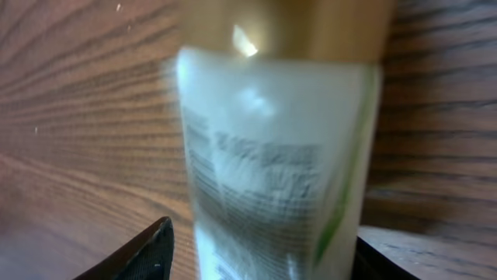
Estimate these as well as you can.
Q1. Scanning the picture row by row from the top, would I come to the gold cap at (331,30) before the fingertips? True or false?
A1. True.

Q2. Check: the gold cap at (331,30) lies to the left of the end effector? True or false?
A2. False.

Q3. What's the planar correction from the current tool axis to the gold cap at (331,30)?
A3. 1.0 in to the right and 2.7 in up.

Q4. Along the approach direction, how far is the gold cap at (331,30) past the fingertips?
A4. 0.3 in.

